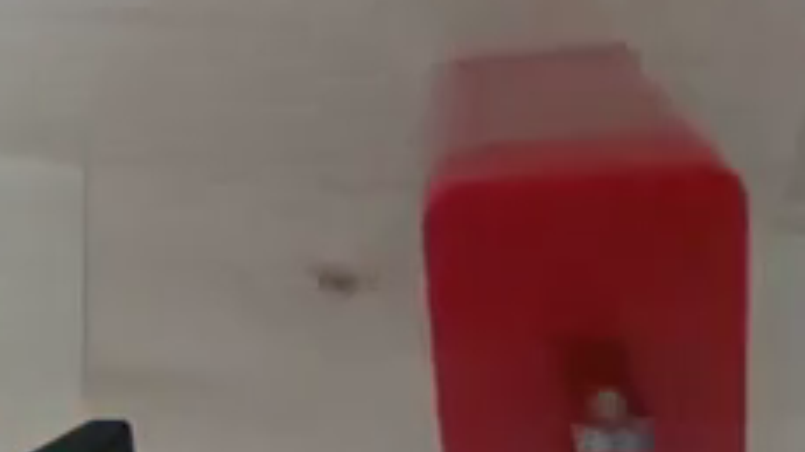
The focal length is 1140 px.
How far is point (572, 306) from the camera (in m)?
0.092
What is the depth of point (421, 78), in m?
0.150
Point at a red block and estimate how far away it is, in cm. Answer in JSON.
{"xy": [586, 331], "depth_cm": 9.3}
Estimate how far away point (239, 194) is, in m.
0.157
